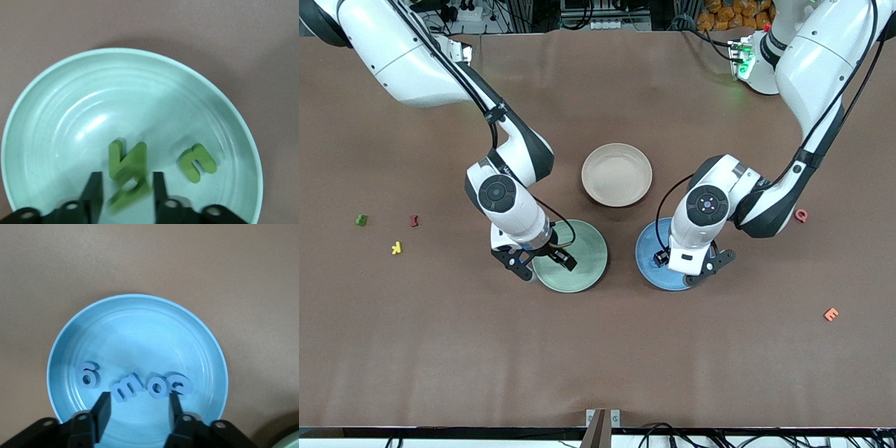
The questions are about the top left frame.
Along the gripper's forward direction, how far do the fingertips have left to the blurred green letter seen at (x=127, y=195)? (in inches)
1.1 in
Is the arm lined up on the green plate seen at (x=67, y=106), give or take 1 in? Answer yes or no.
No
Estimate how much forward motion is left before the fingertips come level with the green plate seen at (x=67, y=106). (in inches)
1.6 in
